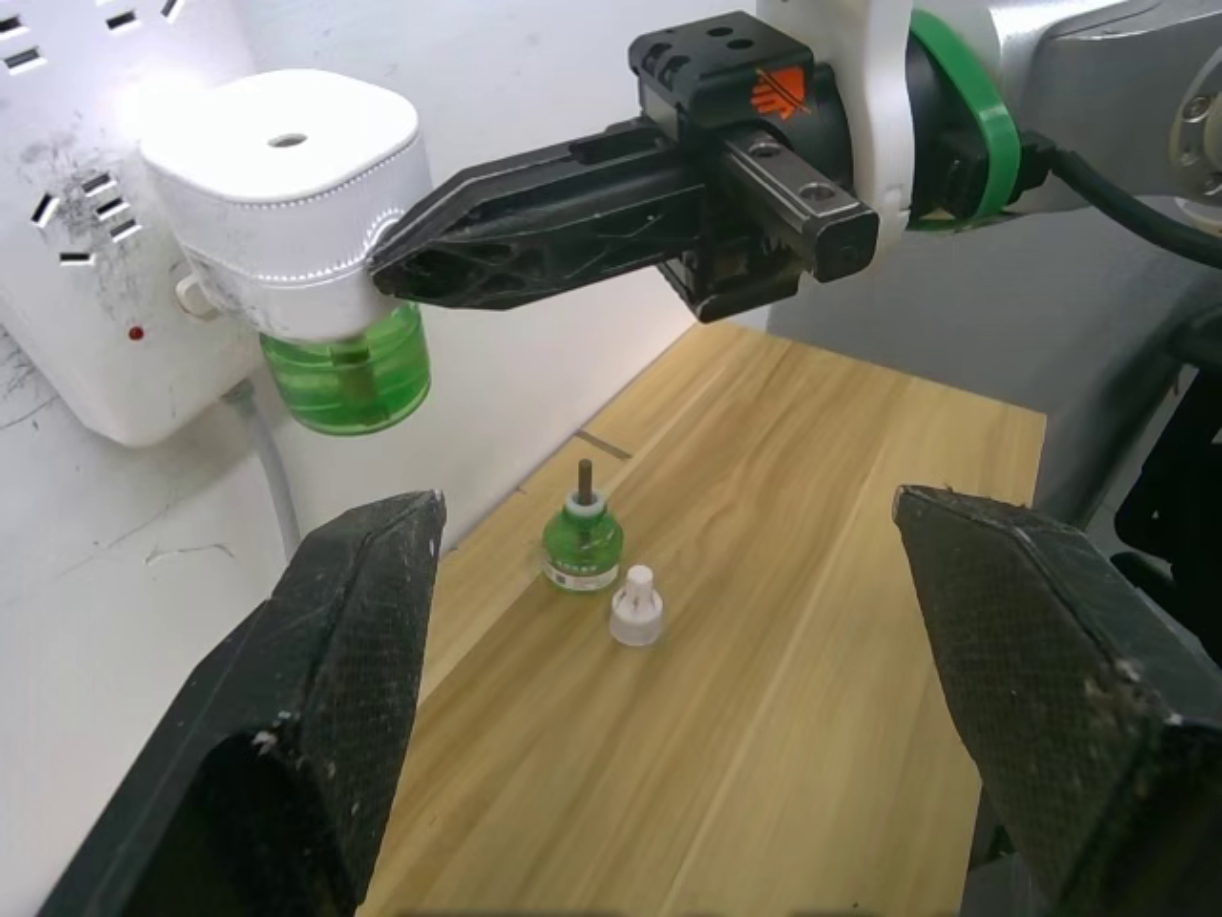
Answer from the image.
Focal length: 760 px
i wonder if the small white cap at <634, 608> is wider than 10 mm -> Yep.
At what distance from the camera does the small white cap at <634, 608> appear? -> ~379 mm.
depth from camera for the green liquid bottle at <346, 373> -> ~193 mm.
